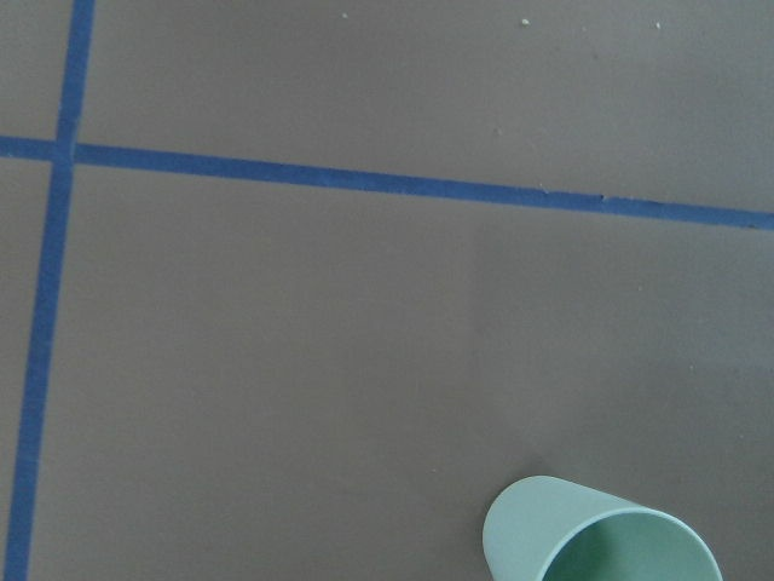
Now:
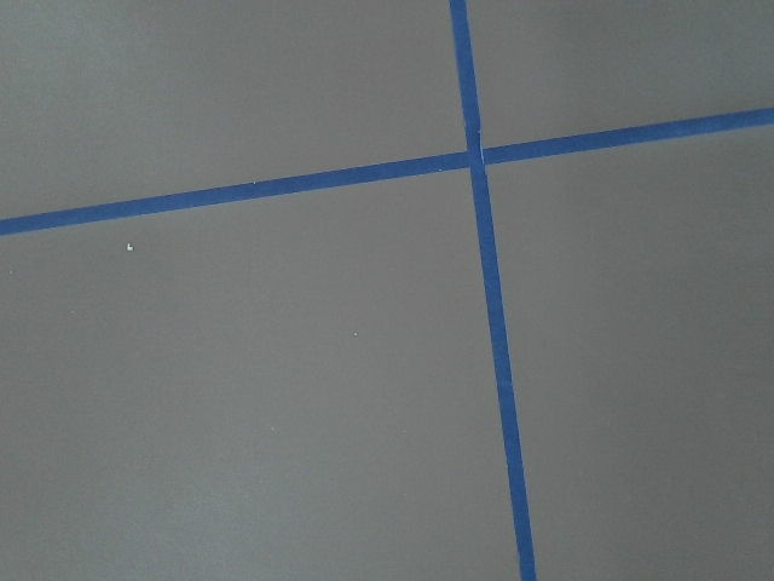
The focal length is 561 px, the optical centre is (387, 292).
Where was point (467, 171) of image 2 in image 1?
[47, 165]
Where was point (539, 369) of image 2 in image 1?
[82, 446]
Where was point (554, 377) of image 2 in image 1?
[100, 459]
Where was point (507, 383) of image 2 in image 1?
[32, 457]
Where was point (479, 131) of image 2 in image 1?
[76, 120]
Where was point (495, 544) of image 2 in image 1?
out of view
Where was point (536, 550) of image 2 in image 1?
out of view
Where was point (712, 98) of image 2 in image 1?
[366, 157]
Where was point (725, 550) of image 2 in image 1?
out of view
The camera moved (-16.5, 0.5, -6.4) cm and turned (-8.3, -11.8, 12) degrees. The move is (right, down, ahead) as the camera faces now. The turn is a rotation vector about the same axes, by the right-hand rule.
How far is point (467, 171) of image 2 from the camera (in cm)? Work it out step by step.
Match in image 1: (47, 165)
Lens distortion: small
With the camera's turn undone = (47, 165) rotated by (8.3, 11.8, -12) degrees = (155, 152)
Shift in x = 155 - 467 = -312 px
Pixels from centre = 155 - 387 = -232 px
Depth = (focal length * move right - pixels from centre * move ahead) / shift = (561 * (-16.5) - (-232) * (-6.4)) / (-312) = (-9256.5 - 1484.8) / (-312) = -10741.3 / (-312) = 34.4 cm
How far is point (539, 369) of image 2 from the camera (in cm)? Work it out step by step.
Match in image 1: (82, 446)
Lens distortion: small
With the camera's turn undone = (82, 446) rotated by (8.3, 11.8, -12) degrees = (250, 395)
Shift in x = 250 - 539 = -289 px
Pixels from centre = 250 - 387 = -137 px
Depth = (focal length * move right - pixels from centre * move ahead) / shift = (561 * (-16.5) - (-137) * (-6.4)) / (-289) = (-9256.5 - 876.8) / (-289) = -10133.3 / (-289) = 35.1 cm
